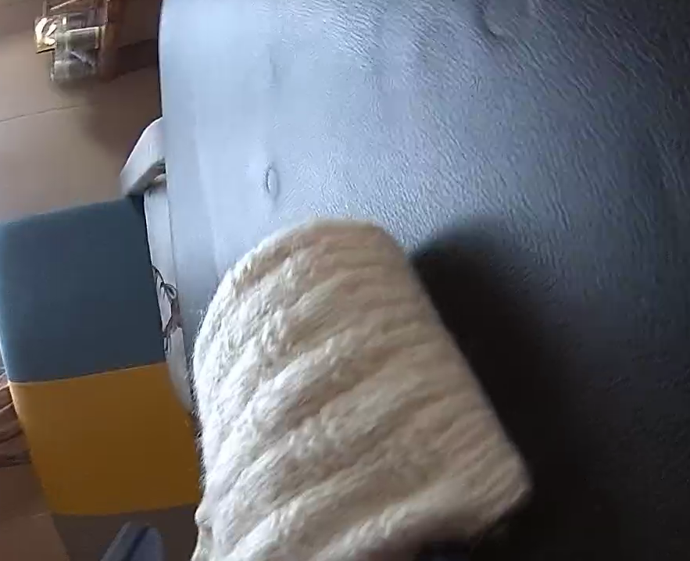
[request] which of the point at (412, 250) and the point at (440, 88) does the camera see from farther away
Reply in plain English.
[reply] Looks like the point at (412, 250).
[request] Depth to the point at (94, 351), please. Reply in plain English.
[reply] Maybe 96.0 cm.
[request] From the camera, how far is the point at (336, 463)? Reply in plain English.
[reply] It's 9.9 cm away.
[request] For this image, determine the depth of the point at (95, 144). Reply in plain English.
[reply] Depth: 115.8 cm.
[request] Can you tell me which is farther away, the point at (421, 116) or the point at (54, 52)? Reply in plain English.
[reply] The point at (54, 52) is the farther one.
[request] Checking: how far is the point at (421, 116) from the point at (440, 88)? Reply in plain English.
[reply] Roughly 1.2 cm in a straight line.
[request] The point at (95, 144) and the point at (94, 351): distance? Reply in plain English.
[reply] Somewhere around 58.9 cm.
